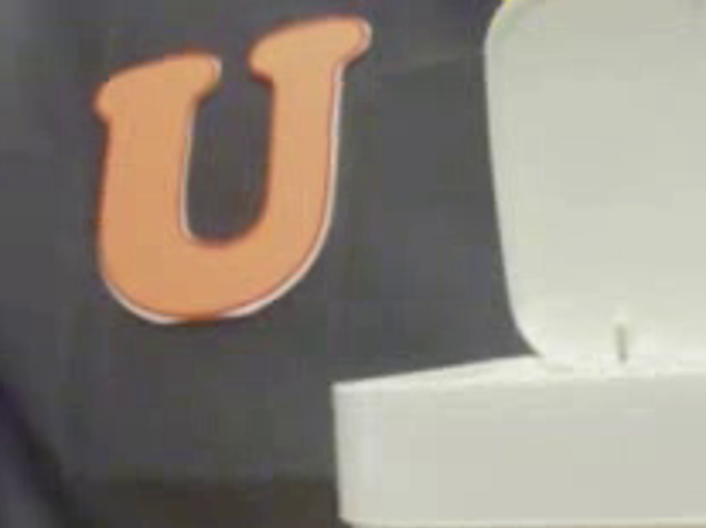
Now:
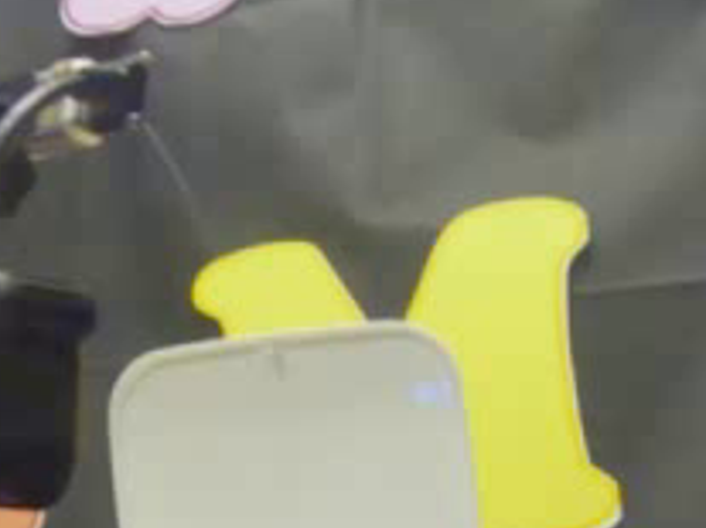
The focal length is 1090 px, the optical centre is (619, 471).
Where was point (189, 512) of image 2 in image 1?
[574, 153]
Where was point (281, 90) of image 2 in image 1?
out of view
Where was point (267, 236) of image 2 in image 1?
out of view
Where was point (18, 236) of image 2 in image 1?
out of view
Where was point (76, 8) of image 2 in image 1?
out of view
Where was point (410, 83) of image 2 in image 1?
out of view
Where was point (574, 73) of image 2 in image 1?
out of view
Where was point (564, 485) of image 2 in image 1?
out of view
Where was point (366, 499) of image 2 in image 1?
out of view
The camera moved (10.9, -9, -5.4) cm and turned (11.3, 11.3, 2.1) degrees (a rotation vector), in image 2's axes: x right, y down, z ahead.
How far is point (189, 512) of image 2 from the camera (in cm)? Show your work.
Same point in image 1: (574, 153)
Lens distortion: too large to triangulate
Depth ≈ 53.2 cm
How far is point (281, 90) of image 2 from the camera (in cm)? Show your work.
Same point in image 1: out of view, so can't triangulate
Depth ≈ 93.2 cm
